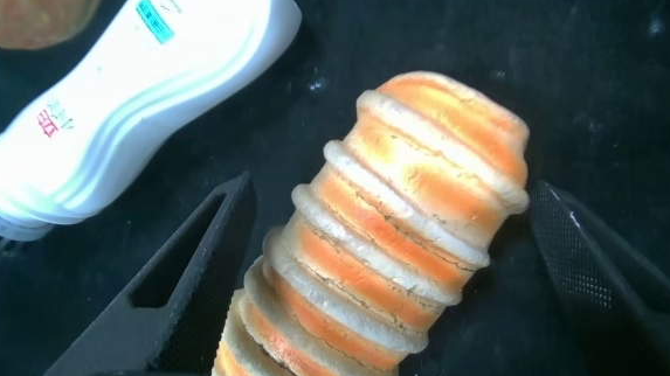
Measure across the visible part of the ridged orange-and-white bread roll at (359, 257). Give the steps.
Real span ≈ 5.5 cm
Opposite edges: (294, 211), (440, 315)
Span in the image = √((440 − 294)² + (315 − 211)²) = 179 px
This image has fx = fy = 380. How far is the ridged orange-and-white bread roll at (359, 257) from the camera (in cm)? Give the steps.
Depth = focal length × real span / span in the image = 380 × 5.5 / 179 = 11.7 cm
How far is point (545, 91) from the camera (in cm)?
12.9
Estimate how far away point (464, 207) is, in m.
0.105
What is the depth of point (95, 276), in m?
0.163
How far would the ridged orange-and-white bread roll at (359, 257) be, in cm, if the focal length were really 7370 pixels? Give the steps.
Depth = focal length × real span / span in the image = 7370 × 5.5 / 179 = 226.5 cm
